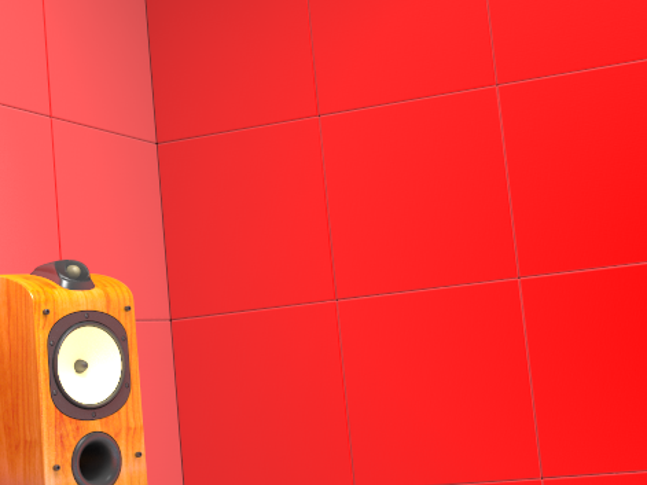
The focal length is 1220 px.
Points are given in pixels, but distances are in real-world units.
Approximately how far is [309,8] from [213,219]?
2.09 ft

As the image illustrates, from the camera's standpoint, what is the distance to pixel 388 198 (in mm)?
3204

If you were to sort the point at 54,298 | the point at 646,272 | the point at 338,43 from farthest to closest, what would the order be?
the point at 338,43 → the point at 646,272 → the point at 54,298

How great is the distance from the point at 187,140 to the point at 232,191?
21 centimetres

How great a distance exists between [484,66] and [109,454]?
152 cm

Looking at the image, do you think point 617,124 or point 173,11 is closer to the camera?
point 617,124

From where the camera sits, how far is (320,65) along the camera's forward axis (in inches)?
130

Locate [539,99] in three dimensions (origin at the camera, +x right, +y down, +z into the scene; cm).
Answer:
(55, -36, 306)

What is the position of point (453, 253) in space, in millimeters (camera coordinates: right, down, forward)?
(337, 28, 3125)

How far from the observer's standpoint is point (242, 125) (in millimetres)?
3381

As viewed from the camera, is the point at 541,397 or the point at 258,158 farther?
the point at 258,158

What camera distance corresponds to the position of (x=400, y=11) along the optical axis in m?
3.22

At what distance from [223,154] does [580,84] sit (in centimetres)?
101

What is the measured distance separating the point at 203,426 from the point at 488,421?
2.64 feet

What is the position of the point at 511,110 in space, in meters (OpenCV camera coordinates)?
(0.48, -0.34, 3.09)

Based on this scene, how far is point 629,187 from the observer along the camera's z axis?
9.71ft

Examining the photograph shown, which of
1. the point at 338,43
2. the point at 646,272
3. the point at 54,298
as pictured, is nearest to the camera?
the point at 54,298

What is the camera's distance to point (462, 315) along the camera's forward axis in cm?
311

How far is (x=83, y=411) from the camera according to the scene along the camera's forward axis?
2.05 meters

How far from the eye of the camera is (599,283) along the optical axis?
2976mm

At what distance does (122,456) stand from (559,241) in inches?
53.4

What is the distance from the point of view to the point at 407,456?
3144 mm
